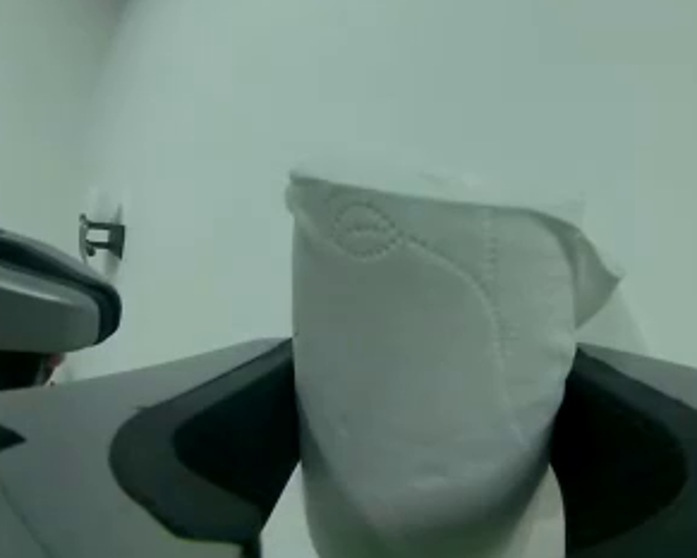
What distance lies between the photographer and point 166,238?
2.612ft

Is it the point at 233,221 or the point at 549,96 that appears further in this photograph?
the point at 233,221

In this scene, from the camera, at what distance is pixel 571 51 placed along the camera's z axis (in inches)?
10.08

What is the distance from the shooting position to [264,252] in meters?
0.553

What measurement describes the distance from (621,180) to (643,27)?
0.156m

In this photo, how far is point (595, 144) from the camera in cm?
25.6

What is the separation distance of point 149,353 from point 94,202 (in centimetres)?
47.7

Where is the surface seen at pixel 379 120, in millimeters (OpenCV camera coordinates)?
(34, -190, 409)

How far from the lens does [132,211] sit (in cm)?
96.5

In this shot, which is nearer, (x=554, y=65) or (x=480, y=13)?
(x=554, y=65)

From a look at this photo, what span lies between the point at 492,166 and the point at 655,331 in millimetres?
212

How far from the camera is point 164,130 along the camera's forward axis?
0.856 meters

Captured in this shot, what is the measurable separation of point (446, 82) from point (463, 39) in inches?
2.25

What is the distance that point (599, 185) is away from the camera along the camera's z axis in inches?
10.13

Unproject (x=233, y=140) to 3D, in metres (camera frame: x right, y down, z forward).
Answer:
(-0.216, -0.240, 0.623)

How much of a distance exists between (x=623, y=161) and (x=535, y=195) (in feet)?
0.281

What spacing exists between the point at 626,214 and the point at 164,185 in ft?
2.955

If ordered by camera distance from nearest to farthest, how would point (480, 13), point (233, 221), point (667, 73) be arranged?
point (667, 73) → point (480, 13) → point (233, 221)

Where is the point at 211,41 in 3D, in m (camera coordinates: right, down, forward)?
(-0.349, -0.530, 0.728)

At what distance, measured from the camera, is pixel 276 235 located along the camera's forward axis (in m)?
0.536

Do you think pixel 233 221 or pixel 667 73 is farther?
pixel 233 221

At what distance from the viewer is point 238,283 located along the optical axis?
23.64 inches

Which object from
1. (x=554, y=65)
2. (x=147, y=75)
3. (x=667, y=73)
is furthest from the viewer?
(x=147, y=75)
